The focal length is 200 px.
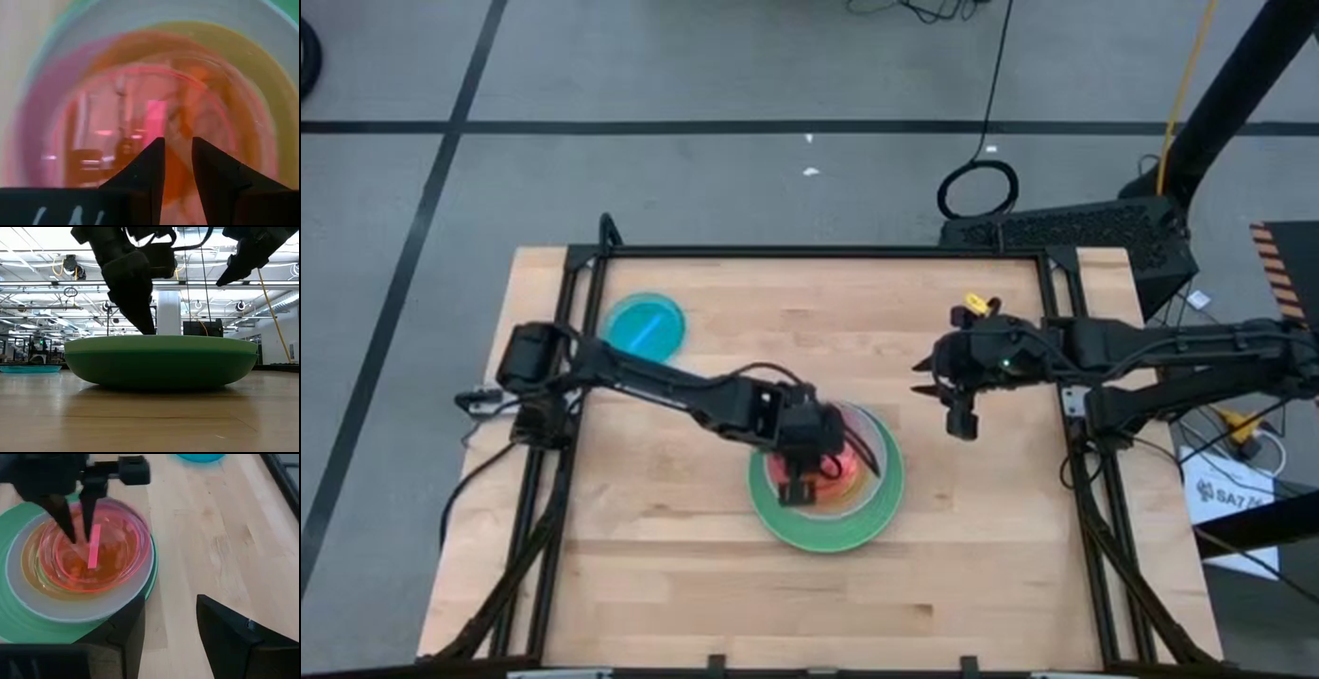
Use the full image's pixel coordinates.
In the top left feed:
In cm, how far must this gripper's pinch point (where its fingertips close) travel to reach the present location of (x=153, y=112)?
3.6

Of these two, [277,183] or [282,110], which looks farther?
[282,110]

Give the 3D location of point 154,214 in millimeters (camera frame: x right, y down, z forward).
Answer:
(2, 35, 70)

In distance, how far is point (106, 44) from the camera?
17.3cm

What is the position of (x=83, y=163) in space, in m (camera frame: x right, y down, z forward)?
(-0.044, 0.035, 0.138)

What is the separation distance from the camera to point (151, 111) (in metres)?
0.136

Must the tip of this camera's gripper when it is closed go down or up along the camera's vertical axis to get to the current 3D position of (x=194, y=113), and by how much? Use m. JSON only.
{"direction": "up", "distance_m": 0.019}

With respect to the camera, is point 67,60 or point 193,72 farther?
point 67,60

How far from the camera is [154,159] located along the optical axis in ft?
0.253

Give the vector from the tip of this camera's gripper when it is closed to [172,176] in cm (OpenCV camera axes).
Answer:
(-0.1, 2.1, 2.0)

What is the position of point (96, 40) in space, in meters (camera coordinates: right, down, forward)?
(-0.046, -0.063, 0.179)

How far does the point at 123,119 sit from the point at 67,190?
10.3 cm

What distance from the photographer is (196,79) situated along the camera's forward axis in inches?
5.63

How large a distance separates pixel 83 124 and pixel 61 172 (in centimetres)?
3.6

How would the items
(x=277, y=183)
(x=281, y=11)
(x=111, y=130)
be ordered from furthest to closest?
(x=281, y=11)
(x=111, y=130)
(x=277, y=183)

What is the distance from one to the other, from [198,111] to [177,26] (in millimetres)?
81

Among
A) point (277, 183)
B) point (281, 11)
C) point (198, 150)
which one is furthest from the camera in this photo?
point (281, 11)

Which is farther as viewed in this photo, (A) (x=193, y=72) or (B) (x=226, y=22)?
(B) (x=226, y=22)

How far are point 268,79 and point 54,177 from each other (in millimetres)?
183

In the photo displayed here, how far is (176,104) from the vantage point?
0.448ft

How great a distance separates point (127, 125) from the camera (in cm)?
13.7

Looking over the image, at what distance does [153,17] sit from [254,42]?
90 mm

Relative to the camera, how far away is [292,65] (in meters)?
0.162

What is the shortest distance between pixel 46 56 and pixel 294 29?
0.710ft

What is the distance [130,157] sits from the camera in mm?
134

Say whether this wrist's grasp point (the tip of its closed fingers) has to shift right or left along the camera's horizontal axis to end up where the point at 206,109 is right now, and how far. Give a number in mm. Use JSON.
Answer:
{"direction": "right", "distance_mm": 23}

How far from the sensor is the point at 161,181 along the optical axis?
0.084 metres
